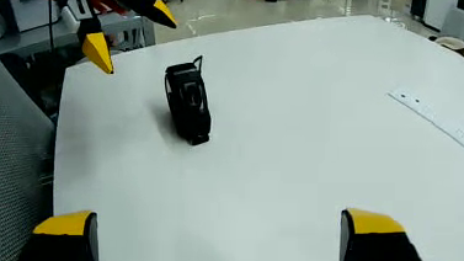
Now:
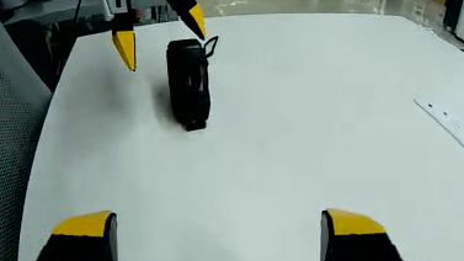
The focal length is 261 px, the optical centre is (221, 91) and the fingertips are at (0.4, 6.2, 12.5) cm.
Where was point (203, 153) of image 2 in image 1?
[209, 166]
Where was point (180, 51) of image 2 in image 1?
[178, 75]
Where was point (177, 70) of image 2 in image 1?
[178, 93]
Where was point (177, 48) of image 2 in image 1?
[175, 73]
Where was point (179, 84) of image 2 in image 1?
[181, 105]
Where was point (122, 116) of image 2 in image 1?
[127, 138]
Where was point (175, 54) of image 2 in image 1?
[174, 79]
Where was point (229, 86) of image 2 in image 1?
[223, 101]
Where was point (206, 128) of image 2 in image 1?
[210, 141]
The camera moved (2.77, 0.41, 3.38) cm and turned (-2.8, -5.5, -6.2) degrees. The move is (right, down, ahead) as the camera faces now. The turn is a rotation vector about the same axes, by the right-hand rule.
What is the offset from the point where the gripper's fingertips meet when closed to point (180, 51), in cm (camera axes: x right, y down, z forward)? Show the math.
Match in image 1: (178, 75)
Lens distortion: small
Without the rotation = (178, 75) rotated by (2.8, 5.5, 6.2) degrees = (206, 59)
Shift in x = 206 − 180 = 26 px
Pixels from centre = 206 − 221 = -15 px
Depth = (focal length × move right − pixels from centre × move ahead) ÷ shift = (261 × 2.77 − (-15) × 3.38) ÷ 26 = (722.97 − (-50.7)) ÷ 26 = 773.67 ÷ 26 = 29.8 cm
Right of the camera ≈ -4.8 cm
Down from the camera ≈ -4.7 cm
Offset = (right, down, depth) − fingertips = (-4.8, -4.7, 29.8) − (0.4, 6.2, 12.5) = (-5.2, -10.9, 17.3) cm
Would the fingertips close on that exact spot? no
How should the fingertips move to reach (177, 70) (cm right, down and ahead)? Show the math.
Match in image 1: (178, 93)
Lens distortion: small
Without the rotation = (178, 93) rotated by (2.8, 5.5, 6.2) degrees = (204, 77)
Shift in x = 204 − 177 = 27 px
Pixels from centre = 204 − 221 = -17 px
Depth = (focal length × move right − pixels from centre × move ahead) ÷ shift = (261 × 2.77 − (-17) × 3.38) ÷ 27 = (722.97 − (-57.46)) ÷ 27 = 780.43 ÷ 27 = 28.9 cm
Right of the camera = (x − centre x) × depth ÷ focal length = (177 − 221) × 28.9 ÷ 261 = -4.9 cm
Down from the camera = (y − centre y) × depth ÷ focal length = (70 − 91) × 28.9 ÷ 261 = -2.3 cm
Offset = (right, down, depth) − fingertips = (-4.9, -2.3, 28.9) − (0.4, 6.2, 12.5) = (-5.3, -8.5, 16.4) cm
Would the fingertips close on that exact spot? no
